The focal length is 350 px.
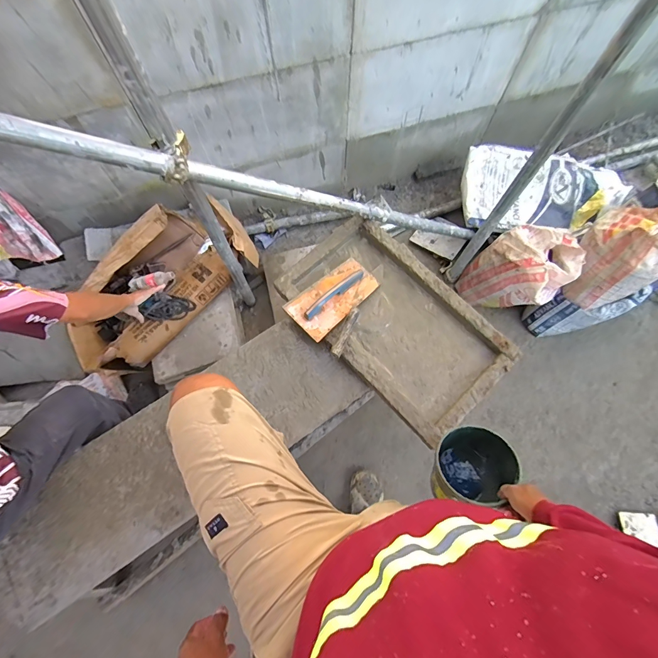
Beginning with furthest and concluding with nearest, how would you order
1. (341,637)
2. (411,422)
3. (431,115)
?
1. (431,115)
2. (411,422)
3. (341,637)

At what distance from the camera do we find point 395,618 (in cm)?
25.2

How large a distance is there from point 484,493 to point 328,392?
1.576 ft

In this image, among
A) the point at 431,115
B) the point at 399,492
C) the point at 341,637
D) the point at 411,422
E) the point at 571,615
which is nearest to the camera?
the point at 571,615

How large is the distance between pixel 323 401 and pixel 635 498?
130.2 cm

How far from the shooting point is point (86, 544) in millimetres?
959

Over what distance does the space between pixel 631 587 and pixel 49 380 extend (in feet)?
5.93

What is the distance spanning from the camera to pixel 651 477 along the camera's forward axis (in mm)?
1392

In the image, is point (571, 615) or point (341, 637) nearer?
point (571, 615)

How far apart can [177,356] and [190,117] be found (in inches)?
33.79

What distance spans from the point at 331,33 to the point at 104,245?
1.13m

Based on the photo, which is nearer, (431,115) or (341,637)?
(341,637)

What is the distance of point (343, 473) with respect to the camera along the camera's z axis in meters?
1.42

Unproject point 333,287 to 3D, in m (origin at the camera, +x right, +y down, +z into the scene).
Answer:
(0.013, -0.131, 1.123)

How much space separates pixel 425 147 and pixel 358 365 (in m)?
1.27

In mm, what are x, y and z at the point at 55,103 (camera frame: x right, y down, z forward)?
(-817, -673, 1055)

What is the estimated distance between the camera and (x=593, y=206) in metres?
1.54

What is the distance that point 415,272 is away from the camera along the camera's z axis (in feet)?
3.81

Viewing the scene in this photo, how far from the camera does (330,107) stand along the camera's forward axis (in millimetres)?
1370

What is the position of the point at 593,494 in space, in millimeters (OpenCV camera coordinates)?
(1018, 636, 1357)

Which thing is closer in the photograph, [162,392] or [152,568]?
[152,568]

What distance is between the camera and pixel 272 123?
135.2 centimetres

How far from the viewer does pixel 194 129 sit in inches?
50.08
